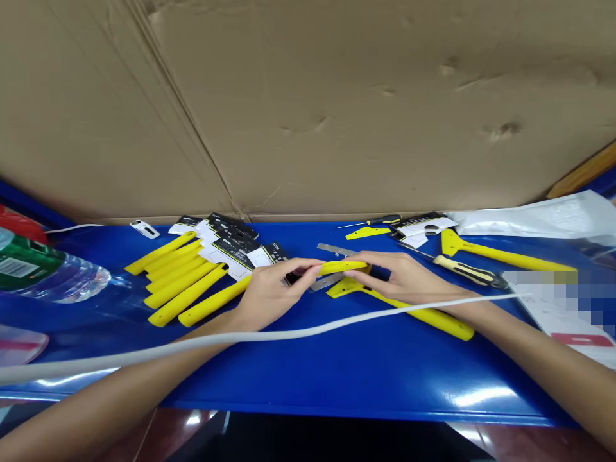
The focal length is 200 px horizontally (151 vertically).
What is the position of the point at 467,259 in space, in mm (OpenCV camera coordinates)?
(289, 69, 380)

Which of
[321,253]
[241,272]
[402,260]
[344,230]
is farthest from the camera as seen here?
[344,230]

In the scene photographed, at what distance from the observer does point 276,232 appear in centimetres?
46.0

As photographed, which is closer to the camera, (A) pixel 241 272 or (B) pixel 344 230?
(A) pixel 241 272

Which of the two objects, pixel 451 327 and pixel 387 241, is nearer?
pixel 451 327

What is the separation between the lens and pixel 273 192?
0.39m

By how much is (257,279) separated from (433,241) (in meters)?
0.36

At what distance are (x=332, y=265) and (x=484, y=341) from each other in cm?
23.2

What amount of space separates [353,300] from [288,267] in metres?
0.14

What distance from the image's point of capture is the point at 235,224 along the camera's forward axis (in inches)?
17.94

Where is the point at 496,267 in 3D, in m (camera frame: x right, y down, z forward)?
(0.324, 0.083, 0.363)

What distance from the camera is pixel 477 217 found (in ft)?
1.44

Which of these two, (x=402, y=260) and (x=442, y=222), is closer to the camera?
(x=402, y=260)

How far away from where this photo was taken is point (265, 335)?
9.8 cm

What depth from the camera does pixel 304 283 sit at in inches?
10.98

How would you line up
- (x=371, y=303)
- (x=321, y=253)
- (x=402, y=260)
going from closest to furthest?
1. (x=402, y=260)
2. (x=371, y=303)
3. (x=321, y=253)

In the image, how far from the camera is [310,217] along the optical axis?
480 millimetres

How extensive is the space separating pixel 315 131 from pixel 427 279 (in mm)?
307

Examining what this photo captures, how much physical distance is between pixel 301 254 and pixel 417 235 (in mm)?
242

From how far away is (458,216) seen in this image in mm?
452

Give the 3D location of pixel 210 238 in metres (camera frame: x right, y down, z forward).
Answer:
(-0.190, 0.019, 0.386)

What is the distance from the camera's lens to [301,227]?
477mm

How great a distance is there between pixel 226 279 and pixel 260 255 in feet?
0.26
